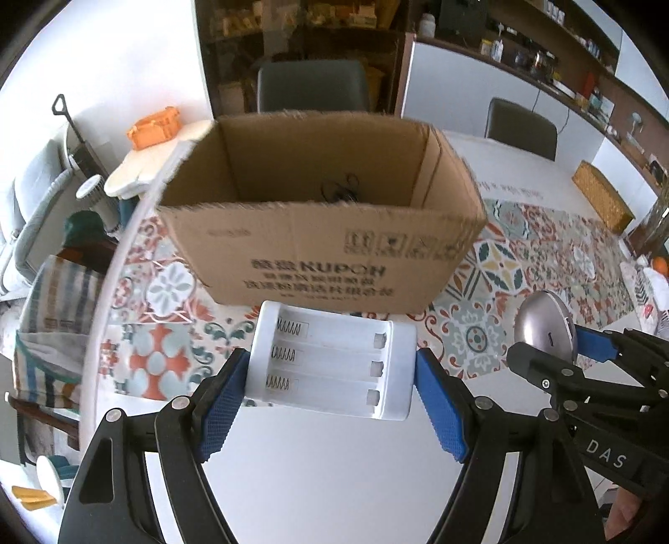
| proximity winner the point at (160, 332) vs the point at (458, 409) | the point at (458, 409) |
| line length the point at (160, 332) to the point at (458, 409) | 302 mm |
| the point at (235, 93) farther than the point at (334, 164) by | 610 mm |
